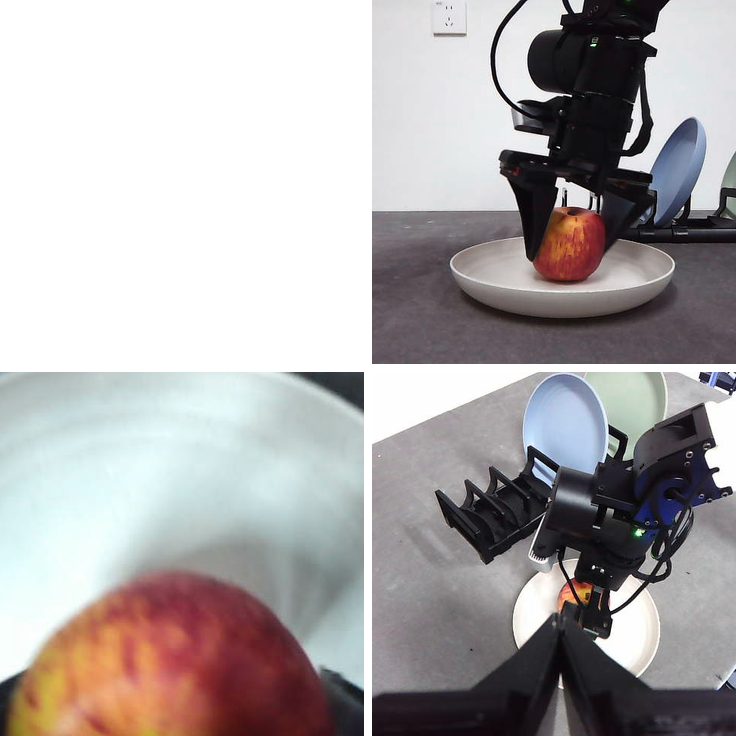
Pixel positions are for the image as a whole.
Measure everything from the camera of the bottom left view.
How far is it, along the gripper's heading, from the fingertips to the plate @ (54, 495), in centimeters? About 2.4cm, forward only.
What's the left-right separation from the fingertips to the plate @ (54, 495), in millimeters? For the plate @ (54, 495): 39mm left.
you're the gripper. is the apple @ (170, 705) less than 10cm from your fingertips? Yes
